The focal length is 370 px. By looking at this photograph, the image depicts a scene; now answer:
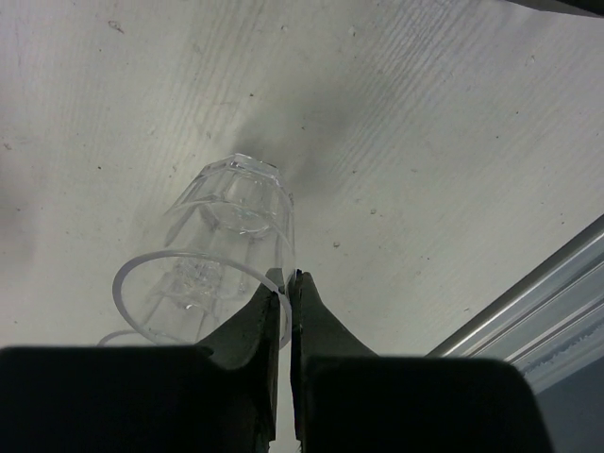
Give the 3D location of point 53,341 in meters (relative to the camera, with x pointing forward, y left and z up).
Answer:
(0.305, 0.214, -0.094)

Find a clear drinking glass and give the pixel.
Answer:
[231, 241]

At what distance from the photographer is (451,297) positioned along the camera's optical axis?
248 millimetres

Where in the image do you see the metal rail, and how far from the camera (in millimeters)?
[538, 311], 246 millimeters

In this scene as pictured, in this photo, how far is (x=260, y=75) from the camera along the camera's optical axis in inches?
6.85

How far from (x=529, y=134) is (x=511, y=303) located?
117mm

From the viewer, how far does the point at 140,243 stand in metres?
0.238

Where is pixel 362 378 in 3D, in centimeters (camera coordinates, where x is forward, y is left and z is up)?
(3.5, -0.5, -1.4)

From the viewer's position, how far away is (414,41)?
16.2 centimetres

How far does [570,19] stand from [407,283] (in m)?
0.160

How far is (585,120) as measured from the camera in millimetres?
176

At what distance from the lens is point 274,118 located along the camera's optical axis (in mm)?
186

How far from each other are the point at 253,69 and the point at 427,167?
102 millimetres

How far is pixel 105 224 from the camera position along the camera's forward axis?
0.231m

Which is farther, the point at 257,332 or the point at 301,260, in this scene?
the point at 301,260

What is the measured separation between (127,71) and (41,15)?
40mm

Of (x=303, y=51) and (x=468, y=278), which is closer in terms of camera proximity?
(x=303, y=51)

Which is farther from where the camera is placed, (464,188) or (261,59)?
(464,188)

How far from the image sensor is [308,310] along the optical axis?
100 millimetres
